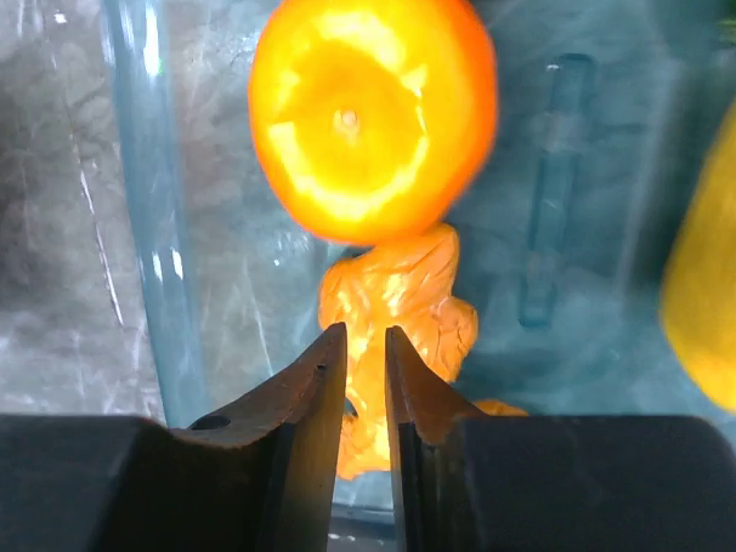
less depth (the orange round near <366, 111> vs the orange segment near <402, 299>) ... the orange round
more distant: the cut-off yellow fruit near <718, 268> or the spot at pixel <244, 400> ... the cut-off yellow fruit near <718, 268>
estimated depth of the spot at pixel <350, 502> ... 26.9 cm
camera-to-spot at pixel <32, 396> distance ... 29.1 cm
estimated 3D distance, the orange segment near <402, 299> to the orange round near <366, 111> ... 7.0 cm
